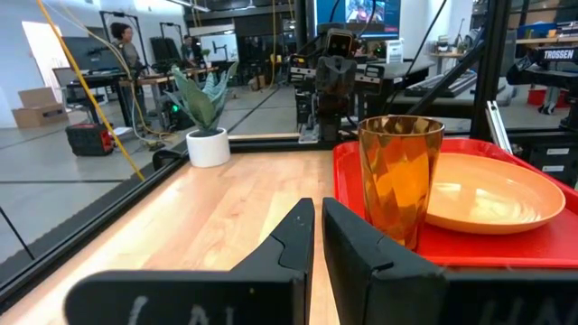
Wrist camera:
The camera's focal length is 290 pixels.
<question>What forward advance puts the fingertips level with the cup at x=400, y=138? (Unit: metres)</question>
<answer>around 0.184 metres</answer>
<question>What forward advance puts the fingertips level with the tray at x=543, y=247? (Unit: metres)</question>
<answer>around 0.200 metres</answer>
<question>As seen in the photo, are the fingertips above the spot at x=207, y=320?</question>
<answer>yes</answer>
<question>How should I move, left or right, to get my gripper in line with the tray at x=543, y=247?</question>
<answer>right</answer>
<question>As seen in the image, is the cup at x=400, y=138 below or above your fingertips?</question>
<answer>above</answer>
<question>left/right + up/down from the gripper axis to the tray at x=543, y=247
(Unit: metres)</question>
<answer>right by 0.294 metres; down by 0.158 metres</answer>
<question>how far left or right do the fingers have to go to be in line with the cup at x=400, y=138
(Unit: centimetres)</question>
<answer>right by 9.7 centimetres</answer>
